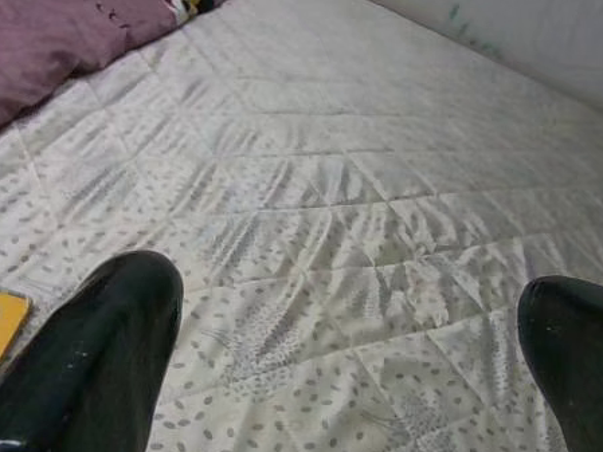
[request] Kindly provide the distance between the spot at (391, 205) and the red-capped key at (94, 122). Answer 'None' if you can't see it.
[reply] None
